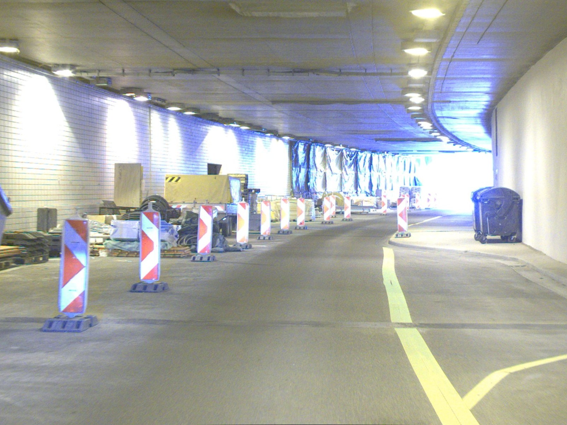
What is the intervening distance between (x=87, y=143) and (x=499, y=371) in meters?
23.4

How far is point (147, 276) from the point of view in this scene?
20960 mm

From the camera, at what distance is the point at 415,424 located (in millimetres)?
8048

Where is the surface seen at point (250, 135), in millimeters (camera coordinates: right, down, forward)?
(-1583, -3627, 57211)

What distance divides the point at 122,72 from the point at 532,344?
63.9 feet

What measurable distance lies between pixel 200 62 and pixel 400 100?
13061 millimetres

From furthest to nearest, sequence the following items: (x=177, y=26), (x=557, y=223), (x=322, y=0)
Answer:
1. (x=557, y=223)
2. (x=177, y=26)
3. (x=322, y=0)

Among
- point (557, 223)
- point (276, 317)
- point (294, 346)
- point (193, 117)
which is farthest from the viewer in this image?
point (193, 117)

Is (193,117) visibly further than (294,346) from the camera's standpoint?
Yes

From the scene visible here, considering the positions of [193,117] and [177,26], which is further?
[193,117]

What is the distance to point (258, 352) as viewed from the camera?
11410 mm

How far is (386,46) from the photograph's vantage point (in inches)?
966

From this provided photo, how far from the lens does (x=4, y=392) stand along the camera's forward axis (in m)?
9.06

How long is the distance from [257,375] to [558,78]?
57.4 feet

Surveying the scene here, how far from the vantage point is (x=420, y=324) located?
14.0 metres

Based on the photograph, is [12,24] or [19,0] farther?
[12,24]

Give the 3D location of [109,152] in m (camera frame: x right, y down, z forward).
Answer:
(-4.98, -1.70, 34.78)

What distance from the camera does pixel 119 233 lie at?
1186 inches

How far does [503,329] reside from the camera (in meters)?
13.5

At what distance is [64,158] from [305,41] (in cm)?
916

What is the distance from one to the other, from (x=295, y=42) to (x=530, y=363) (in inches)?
558

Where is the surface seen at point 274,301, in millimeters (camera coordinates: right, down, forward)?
(-120, 1215, 16735)

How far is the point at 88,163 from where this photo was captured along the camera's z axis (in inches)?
1279
